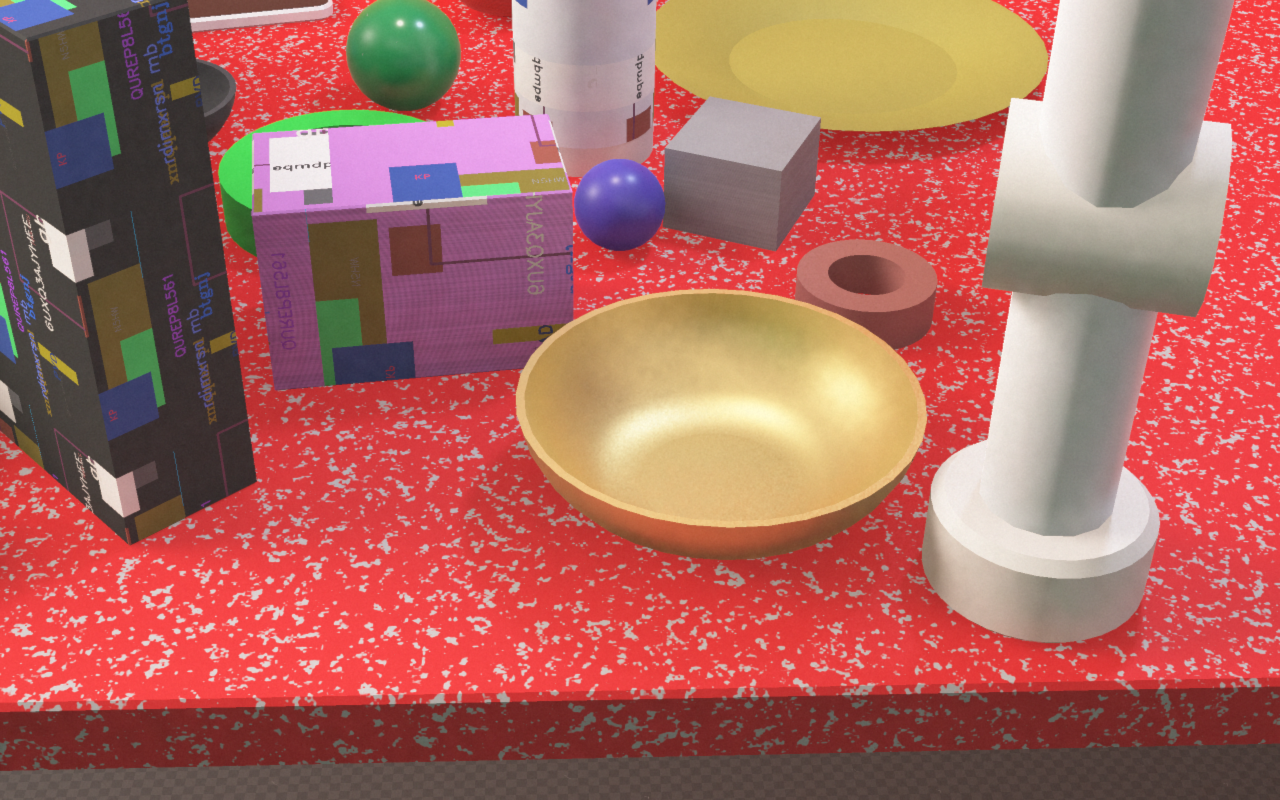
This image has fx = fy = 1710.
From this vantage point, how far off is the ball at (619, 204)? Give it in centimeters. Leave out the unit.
72.3
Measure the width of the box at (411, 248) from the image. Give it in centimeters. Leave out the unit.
11.6
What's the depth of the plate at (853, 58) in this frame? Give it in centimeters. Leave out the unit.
91.1
